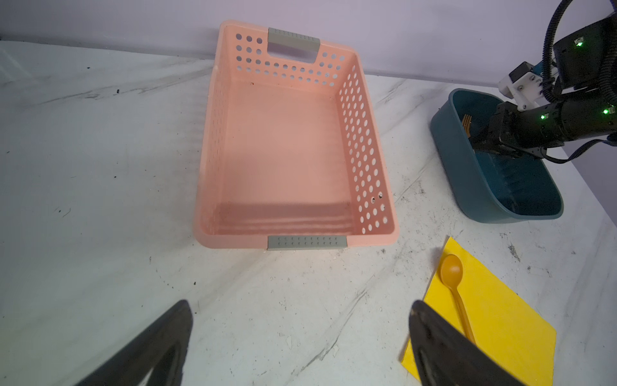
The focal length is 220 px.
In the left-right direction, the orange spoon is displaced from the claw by 22 cm to the right.
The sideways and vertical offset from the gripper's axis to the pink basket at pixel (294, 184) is 1 cm to the left and 5 cm down.
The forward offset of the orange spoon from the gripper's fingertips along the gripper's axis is 17 cm.
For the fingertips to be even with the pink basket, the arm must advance 23 cm.
